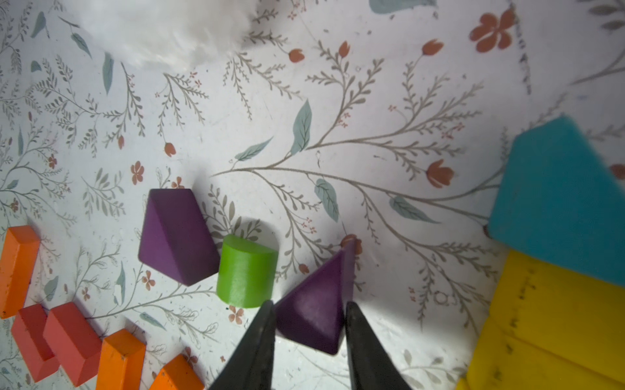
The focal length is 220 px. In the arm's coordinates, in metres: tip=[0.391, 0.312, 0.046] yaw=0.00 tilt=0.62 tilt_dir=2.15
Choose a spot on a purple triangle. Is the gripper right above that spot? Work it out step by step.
Purple triangle: at (314, 297)
Spot straight below the gripper: (311, 315)
Offset right in the picture ≈ 0.001 m
Offset up in the picture ≈ 0.007 m
Picture right, in the arm's axes = (cos(yaw), sin(yaw)) = (cos(0.00), sin(0.00)) = (1.000, 0.000)
Picture up, in the arm's axes = (-sin(yaw), cos(yaw)) = (0.000, 1.000)
Move = offset right × picture right + offset up × picture up = 0.001 × (1.000, 0.000) + 0.007 × (0.000, 1.000) = (0.001, 0.007) m
Target = tip + move = (0.391, 0.312) + (0.001, 0.007) = (0.392, 0.319) m
Length of the move = √(0.001² + 0.007²) = 0.007 m
Lined up (within 0.02 m)? 0.007 < 0.02, so yes
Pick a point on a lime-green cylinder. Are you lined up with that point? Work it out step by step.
Lime-green cylinder: at (246, 269)
Spot straight below the gripper: (311, 315)
Offset right in the picture ≈ -0.042 m
Offset up in the picture ≈ 0.011 m
Picture right, in the arm's axes = (cos(yaw), sin(yaw)) = (cos(0.00), sin(0.00)) = (1.000, 0.000)
Picture up, in the arm's axes = (-sin(yaw), cos(yaw)) = (0.000, 1.000)
Move = offset right × picture right + offset up × picture up = -0.042 × (1.000, 0.000) + 0.011 × (0.000, 1.000) = (-0.042, 0.011) m
Target = tip + move = (0.391, 0.312) + (-0.042, 0.011) = (0.349, 0.323) m
Length of the move = √((-0.042)² + 0.011²) = 0.043 m
Lined up (within 0.02 m)? 0.043 ≥ 0.02, so no
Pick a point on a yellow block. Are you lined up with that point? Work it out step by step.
Yellow block: at (547, 320)
Spot straight below the gripper: (311, 315)
Offset right in the picture ≈ 0.084 m
Offset up in the picture ≈ 0.007 m, after correcting for the viewing angle (in raw pixels, the point is below the landing spot)
Picture right, in the arm's axes = (cos(yaw), sin(yaw)) = (cos(0.00), sin(0.00)) = (1.000, 0.000)
Picture up, in the arm's axes = (-sin(yaw), cos(yaw)) = (0.000, 1.000)
Move = offset right × picture right + offset up × picture up = 0.084 × (1.000, 0.000) + 0.007 × (0.000, 1.000) = (0.084, 0.007) m
Target = tip + move = (0.391, 0.312) + (0.084, 0.007) = (0.475, 0.319) m
Length of the move = √(0.084² + 0.007²) = 0.084 m
Lined up (within 0.02 m)? 0.084 ≥ 0.02, so no
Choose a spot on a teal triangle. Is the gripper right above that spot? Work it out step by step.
Teal triangle: at (558, 199)
Spot straight below the gripper: (311, 315)
Offset right in the picture ≈ 0.080 m
Offset up in the picture ≈ 0.047 m
Picture right, in the arm's axes = (cos(yaw), sin(yaw)) = (cos(0.00), sin(0.00)) = (1.000, 0.000)
Picture up, in the arm's axes = (-sin(yaw), cos(yaw)) = (0.000, 1.000)
Move = offset right × picture right + offset up × picture up = 0.080 × (1.000, 0.000) + 0.047 × (0.000, 1.000) = (0.080, 0.047) m
Target = tip + move = (0.391, 0.312) + (0.080, 0.047) = (0.471, 0.359) m
Length of the move = √(0.080² + 0.047²) = 0.093 m
Lined up (within 0.02 m)? 0.093 ≥ 0.02, so no
